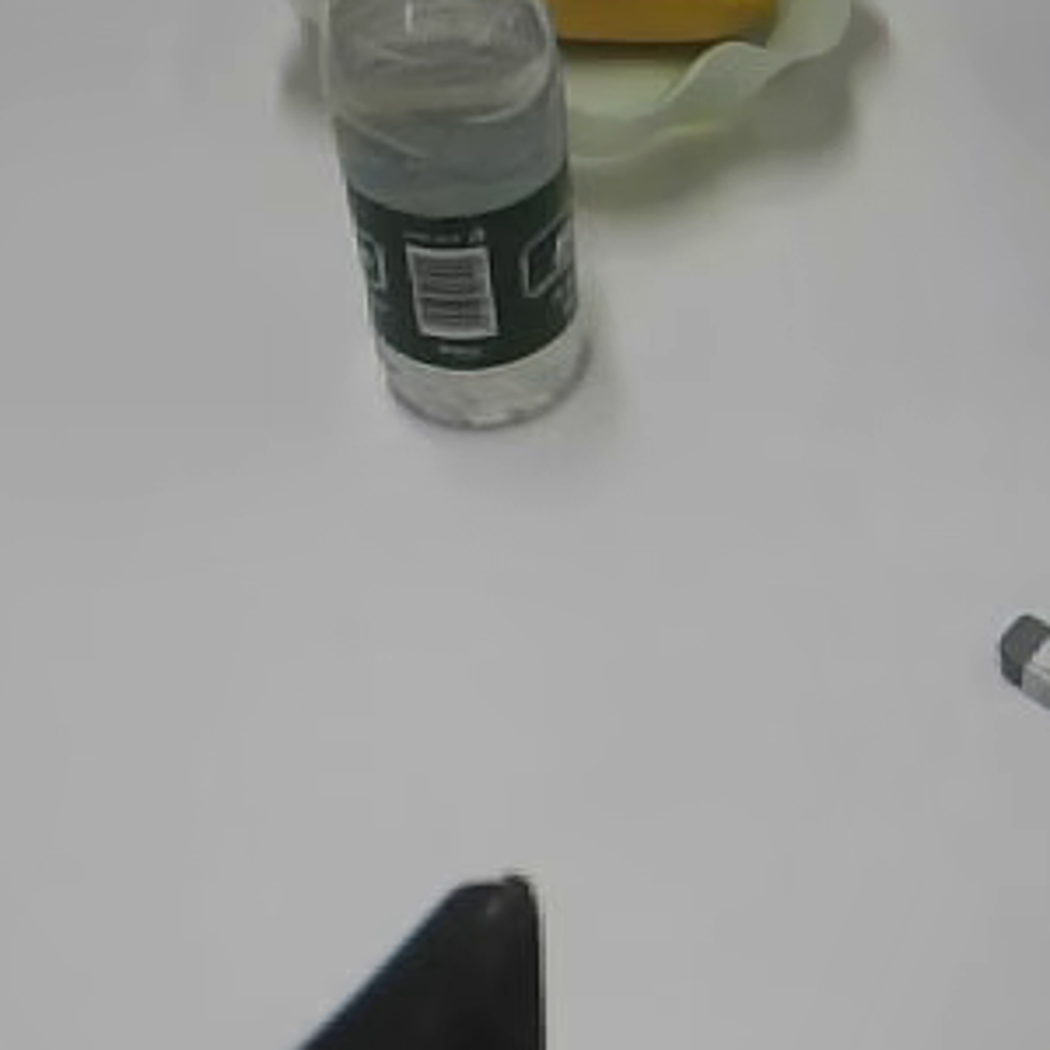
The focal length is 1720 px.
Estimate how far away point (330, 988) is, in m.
0.379
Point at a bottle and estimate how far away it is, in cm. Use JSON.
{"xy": [442, 78], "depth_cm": 41.4}
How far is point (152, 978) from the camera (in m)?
0.380
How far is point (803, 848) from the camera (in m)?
0.404
